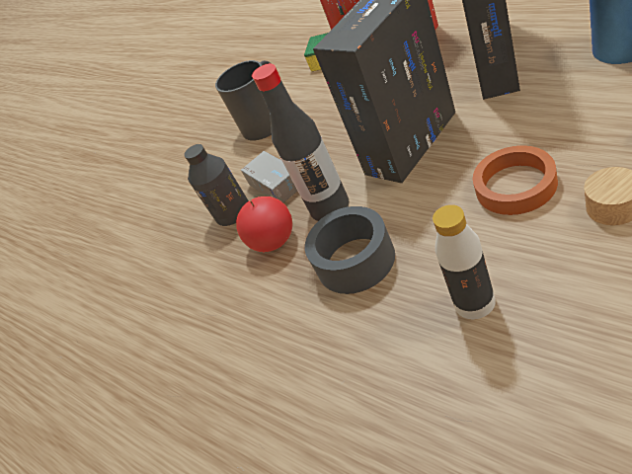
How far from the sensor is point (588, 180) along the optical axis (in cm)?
70.4

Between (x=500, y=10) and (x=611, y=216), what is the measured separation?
32.0 centimetres

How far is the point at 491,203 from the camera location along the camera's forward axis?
0.759 metres

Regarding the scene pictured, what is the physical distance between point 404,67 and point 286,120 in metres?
0.173

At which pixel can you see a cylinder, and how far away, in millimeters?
(609, 196), 678 millimeters

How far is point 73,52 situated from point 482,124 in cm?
126.1

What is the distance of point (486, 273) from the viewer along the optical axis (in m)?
0.640

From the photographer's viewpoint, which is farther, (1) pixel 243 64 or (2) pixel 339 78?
(1) pixel 243 64

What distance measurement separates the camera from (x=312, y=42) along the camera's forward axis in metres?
1.155

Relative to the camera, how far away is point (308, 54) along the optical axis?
1.133 meters

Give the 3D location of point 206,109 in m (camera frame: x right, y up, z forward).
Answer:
(-0.213, 0.250, 1.211)

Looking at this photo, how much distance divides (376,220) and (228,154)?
1.324ft

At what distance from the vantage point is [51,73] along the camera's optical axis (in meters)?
1.650

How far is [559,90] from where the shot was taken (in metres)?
0.877

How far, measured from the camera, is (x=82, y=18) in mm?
1873

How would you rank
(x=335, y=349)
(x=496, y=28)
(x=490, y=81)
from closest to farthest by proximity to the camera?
1. (x=335, y=349)
2. (x=496, y=28)
3. (x=490, y=81)

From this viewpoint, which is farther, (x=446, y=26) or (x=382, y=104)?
(x=446, y=26)

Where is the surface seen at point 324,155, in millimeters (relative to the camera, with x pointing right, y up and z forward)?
(11, 106, 806)
